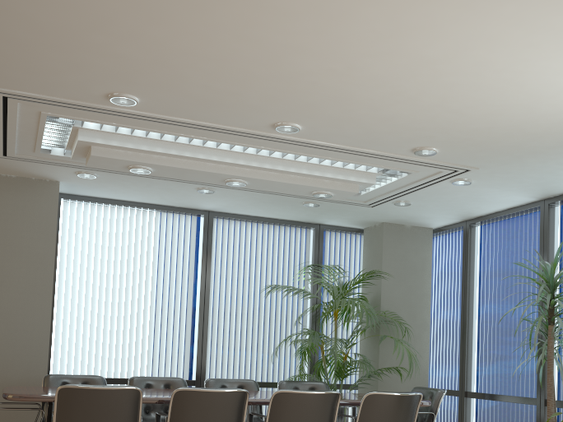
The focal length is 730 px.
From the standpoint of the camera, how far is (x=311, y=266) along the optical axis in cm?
1032

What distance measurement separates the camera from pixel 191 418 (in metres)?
5.70

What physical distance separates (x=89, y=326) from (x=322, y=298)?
3248 millimetres

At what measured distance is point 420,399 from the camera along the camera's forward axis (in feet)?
21.5

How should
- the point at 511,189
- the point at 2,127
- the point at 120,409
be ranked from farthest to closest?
the point at 511,189
the point at 2,127
the point at 120,409

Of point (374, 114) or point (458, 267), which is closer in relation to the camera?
point (374, 114)

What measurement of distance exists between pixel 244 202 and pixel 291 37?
15.8 feet

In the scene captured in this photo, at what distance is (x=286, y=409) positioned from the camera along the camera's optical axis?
236 inches

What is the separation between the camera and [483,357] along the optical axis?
901cm

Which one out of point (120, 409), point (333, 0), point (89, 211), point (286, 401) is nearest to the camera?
point (333, 0)

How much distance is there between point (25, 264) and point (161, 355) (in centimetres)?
213

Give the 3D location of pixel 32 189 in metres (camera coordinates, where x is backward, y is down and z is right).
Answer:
(-8.47, -0.23, -2.82)

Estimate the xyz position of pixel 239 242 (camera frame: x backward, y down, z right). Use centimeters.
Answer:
(-1001, 43, -57)

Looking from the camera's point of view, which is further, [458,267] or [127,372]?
[458,267]

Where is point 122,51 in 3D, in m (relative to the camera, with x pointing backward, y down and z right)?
(-4.88, -1.01, -1.02)

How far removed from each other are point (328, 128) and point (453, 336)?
477 cm

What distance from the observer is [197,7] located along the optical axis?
4239 millimetres

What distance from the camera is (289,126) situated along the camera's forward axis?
6.10m

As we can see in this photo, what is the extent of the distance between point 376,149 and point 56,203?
394 cm

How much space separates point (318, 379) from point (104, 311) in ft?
9.41

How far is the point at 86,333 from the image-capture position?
9112mm

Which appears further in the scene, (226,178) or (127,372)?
(127,372)

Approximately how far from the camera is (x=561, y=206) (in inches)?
321
